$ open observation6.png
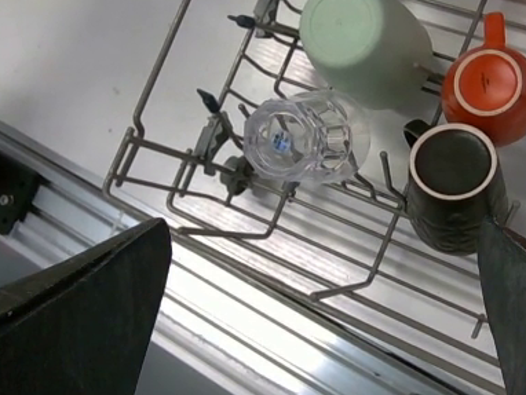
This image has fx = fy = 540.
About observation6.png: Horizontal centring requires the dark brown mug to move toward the left.
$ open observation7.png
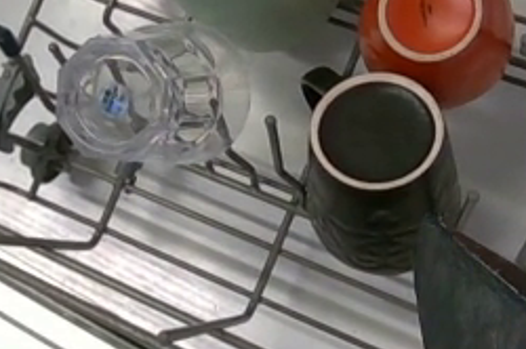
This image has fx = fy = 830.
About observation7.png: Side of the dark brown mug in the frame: right.
